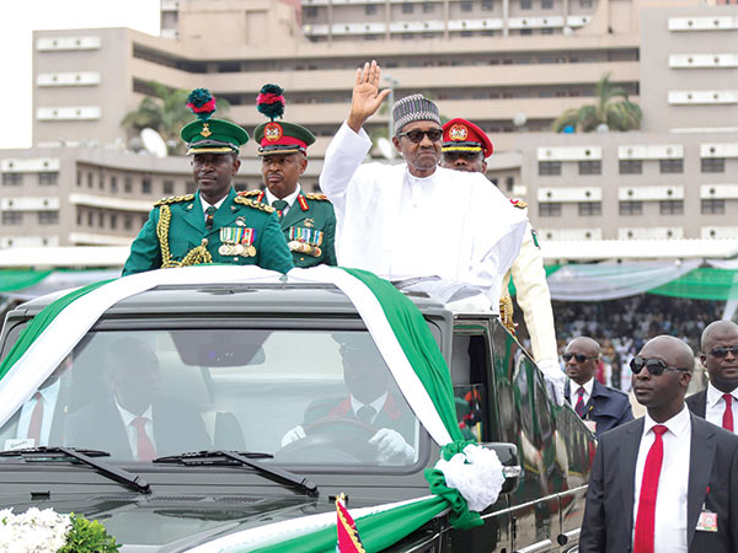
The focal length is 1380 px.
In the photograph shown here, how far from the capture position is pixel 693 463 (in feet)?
15.6

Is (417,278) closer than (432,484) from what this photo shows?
No

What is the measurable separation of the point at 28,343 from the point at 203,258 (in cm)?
169

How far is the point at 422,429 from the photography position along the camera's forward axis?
4.61m

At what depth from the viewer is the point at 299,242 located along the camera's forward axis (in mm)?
7812

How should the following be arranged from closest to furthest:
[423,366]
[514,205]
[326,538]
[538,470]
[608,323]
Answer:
[326,538] → [423,366] → [538,470] → [514,205] → [608,323]

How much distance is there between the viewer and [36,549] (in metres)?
3.68

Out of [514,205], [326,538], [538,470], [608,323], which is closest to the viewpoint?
[326,538]

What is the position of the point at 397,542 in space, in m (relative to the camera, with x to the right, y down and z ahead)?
(0.09, 0.81, 4.23)

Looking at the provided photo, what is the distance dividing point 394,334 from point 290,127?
343cm

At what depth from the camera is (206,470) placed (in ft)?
14.7

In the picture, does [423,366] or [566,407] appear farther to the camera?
[566,407]

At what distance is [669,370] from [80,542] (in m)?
2.21

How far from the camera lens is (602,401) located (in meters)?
8.77

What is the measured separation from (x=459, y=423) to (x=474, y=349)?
0.36m

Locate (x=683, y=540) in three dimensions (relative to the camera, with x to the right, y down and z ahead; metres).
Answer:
(1.07, 0.90, 4.70)

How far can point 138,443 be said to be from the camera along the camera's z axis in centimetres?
464

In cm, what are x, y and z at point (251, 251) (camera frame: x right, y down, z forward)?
(-56, -12, 657)

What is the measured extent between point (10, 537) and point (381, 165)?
12.0 ft

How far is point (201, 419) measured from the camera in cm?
469

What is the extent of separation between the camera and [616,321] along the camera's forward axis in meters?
53.5

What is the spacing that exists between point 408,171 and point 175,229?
1.17m
